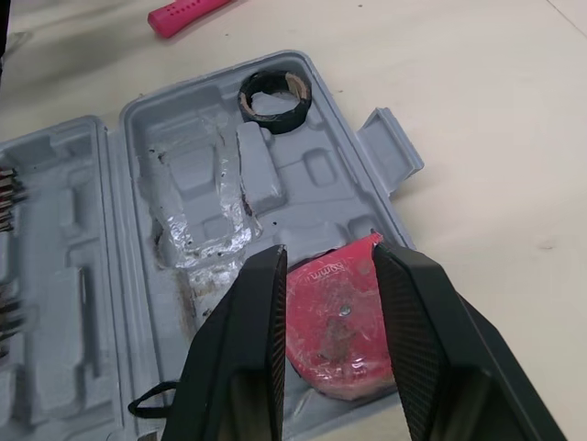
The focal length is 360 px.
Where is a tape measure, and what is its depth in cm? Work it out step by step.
Location: (336, 317)
Opposite edges: (330, 252), (342, 399)
Apparent size = √((342 − 330)² + (399 − 252)²) = 147 px
True size ≈ 5.9 cm
Depth = focal length × true size / apparent size = 360 × 5.9 / 147 = 14.4 cm
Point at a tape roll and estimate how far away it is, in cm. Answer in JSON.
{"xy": [275, 96], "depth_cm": 22.7}
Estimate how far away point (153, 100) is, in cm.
21.8
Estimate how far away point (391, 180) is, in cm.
17.1
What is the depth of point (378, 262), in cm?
9.6
